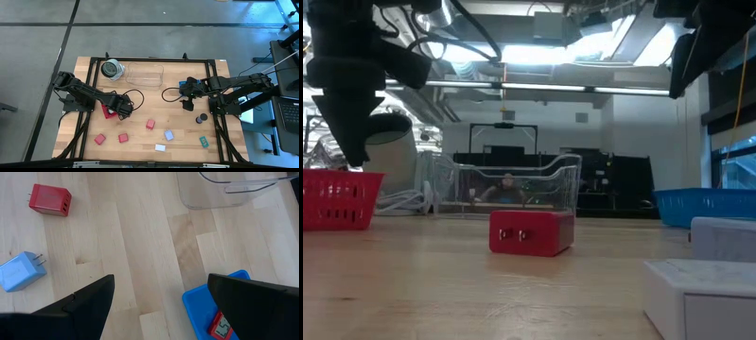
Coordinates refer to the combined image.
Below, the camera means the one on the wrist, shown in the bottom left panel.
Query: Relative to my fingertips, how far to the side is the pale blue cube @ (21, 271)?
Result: 22.0 centimeters left.
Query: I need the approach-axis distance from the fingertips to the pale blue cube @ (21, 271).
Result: 12.5 centimeters.
